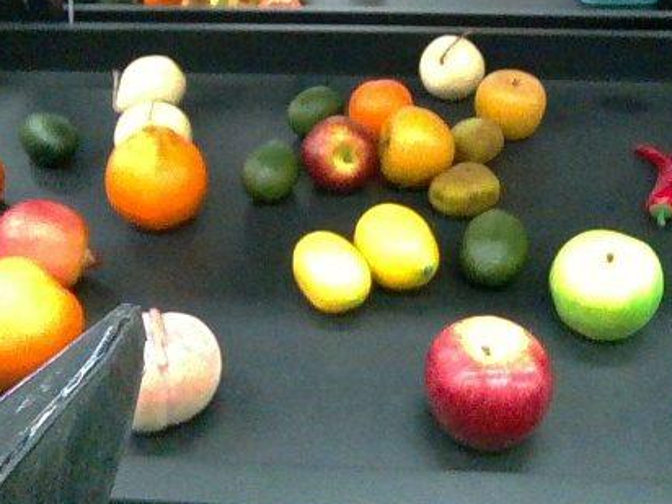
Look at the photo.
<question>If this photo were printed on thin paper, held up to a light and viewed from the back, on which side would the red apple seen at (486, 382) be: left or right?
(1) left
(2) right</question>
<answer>(1) left</answer>
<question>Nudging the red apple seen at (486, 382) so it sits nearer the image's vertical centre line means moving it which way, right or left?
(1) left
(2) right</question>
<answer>(1) left</answer>
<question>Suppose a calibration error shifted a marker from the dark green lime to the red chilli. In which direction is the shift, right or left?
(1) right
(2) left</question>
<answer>(1) right</answer>
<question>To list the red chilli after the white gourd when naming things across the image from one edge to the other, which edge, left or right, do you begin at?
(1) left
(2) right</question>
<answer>(1) left</answer>
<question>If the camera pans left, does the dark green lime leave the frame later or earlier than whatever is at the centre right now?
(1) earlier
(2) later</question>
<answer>(1) earlier</answer>
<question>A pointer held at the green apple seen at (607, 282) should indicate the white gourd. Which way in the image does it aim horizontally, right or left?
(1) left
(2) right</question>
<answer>(1) left</answer>
